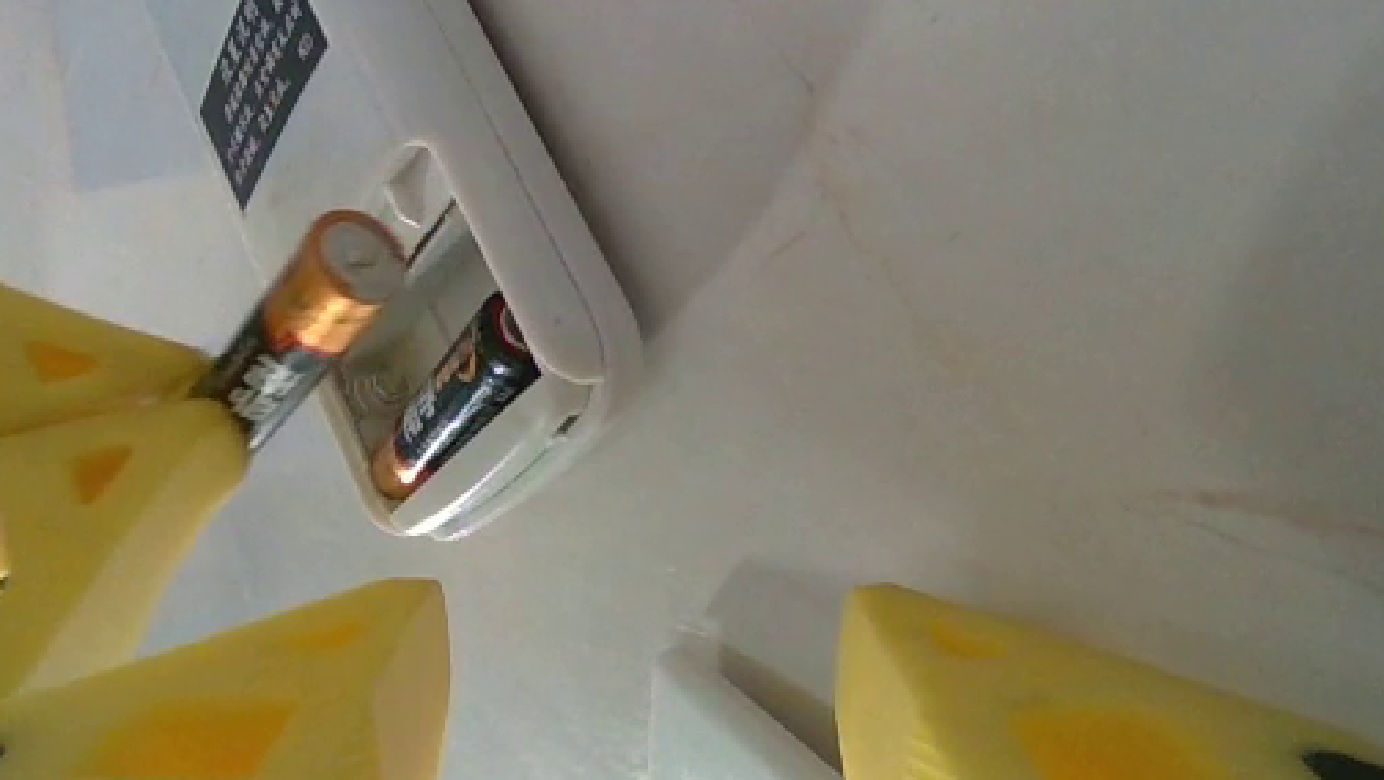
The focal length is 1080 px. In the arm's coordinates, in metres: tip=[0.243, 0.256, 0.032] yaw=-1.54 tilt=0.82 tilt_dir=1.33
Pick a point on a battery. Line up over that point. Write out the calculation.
Battery: at (319, 303)
Going straight down, the gripper lands at: (802, 540)
Gap right in the image ≈ -0.034 m
Gap up in the image ≈ 0.025 m
Image right, in the arm's axes = (cos(yaw), sin(yaw)) = (cos(-1.54), sin(-1.54)) = (0.031, -1.000)
Image up, in the arm's axes = (-sin(yaw), cos(yaw)) = (1.000, 0.031)
Move = gap right * image right + gap up * image up = -0.034 * (0.031, -1.000) + 0.025 * (1.000, 0.031) = (0.024, 0.035) m
New position = tip + move = (0.243, 0.256) + (0.024, 0.035) = (0.267, 0.291) m
Length of the move = sqrt(0.024^2 + 0.035^2) = 0.042 m
Lined up to begin with (within 0.02 m)? 0.042 >= 0.02, so no
